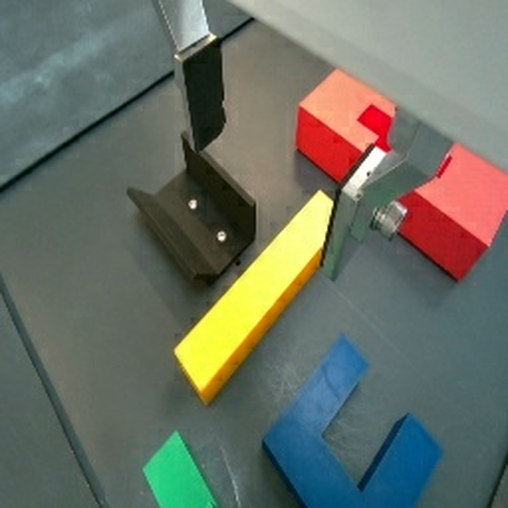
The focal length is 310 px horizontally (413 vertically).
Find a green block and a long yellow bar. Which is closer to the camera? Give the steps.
Green block: pixel (175, 481), depth ≈ 21.8 cm
Long yellow bar: pixel (211, 354), depth ≈ 26.5 cm
Depths: 21.8 < 26.5
Answer: green block
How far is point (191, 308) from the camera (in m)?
0.324
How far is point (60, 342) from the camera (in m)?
0.309
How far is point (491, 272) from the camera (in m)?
0.339
